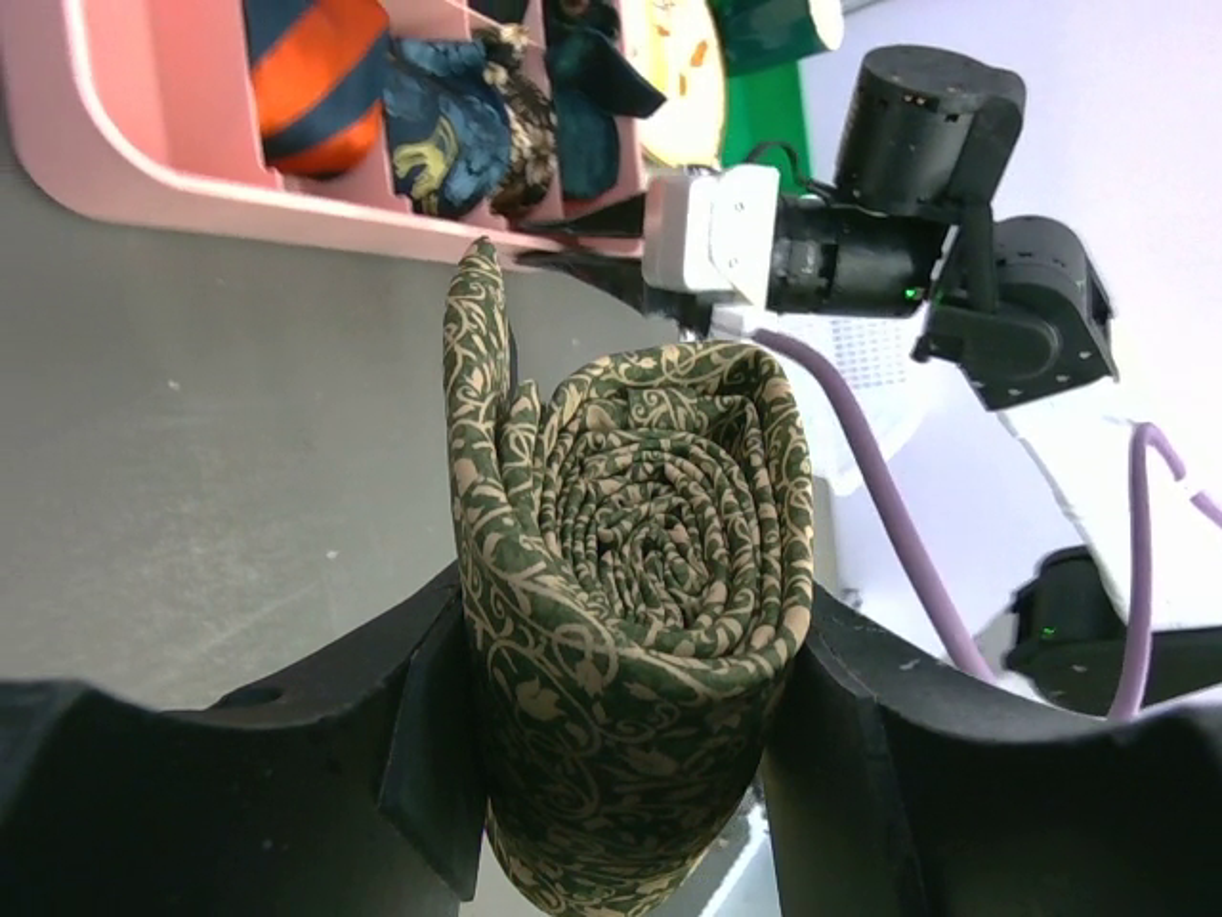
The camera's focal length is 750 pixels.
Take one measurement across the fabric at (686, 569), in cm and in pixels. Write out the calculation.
Real size ≈ 4.7 cm
Edge pixels: (463, 584), (812, 561)
Size in the image = √((812 - 463)² + (584 - 561)²) = 350 px
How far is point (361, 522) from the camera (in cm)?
38.5
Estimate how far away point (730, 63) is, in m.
0.70
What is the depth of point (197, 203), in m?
0.27
